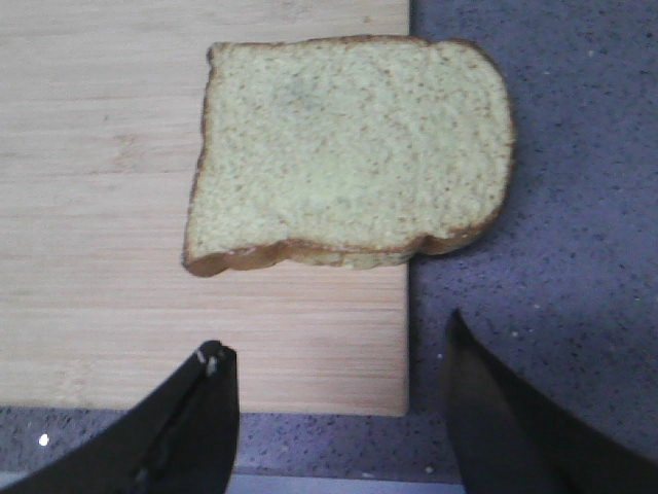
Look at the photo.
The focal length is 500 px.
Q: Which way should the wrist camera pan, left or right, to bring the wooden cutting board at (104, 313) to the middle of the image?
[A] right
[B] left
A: B
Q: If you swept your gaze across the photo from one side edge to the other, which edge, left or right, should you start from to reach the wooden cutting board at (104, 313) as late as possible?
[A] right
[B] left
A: A
